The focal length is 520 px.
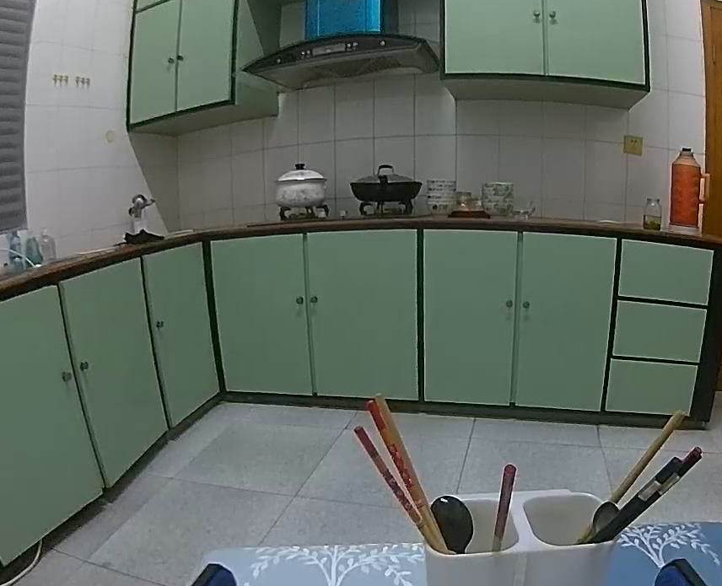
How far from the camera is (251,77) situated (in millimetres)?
2266

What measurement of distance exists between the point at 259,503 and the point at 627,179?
203.3cm

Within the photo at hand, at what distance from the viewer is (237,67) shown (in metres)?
2.16

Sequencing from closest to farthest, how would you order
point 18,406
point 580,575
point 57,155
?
point 580,575
point 18,406
point 57,155

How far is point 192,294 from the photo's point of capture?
6.946 ft

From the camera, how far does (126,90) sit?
2.32m

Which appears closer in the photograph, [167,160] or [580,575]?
[580,575]

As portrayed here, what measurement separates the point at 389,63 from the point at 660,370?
1.72 metres

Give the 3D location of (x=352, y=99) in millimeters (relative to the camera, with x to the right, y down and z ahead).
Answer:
(-67, -963, 2447)

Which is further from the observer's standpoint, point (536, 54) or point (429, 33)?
point (429, 33)

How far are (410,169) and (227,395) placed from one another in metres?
1.35

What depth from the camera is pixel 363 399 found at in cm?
211.9

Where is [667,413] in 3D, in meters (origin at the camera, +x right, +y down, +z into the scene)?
(1.198, 0.431, 1.733)

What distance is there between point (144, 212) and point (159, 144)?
0.42m

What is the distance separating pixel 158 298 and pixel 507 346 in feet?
4.41

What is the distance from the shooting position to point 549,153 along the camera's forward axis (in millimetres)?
2214

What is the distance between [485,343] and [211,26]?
1.90 meters

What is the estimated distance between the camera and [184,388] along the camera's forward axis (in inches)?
79.88

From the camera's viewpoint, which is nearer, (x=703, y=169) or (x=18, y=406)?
(x=18, y=406)

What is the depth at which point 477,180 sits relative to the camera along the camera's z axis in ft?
7.66

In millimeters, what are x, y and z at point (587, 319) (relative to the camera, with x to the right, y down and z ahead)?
(826, 74, 1778)

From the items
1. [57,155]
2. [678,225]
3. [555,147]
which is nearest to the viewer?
[678,225]

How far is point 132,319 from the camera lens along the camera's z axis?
5.660 ft
